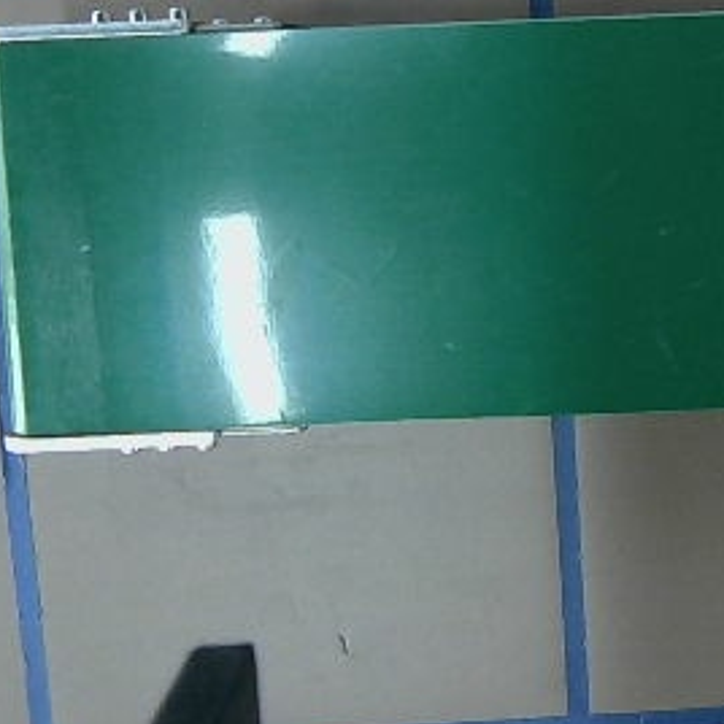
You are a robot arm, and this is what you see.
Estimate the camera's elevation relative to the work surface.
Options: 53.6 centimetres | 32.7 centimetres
53.6 centimetres
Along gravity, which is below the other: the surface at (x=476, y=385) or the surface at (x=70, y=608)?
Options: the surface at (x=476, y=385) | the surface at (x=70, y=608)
the surface at (x=70, y=608)
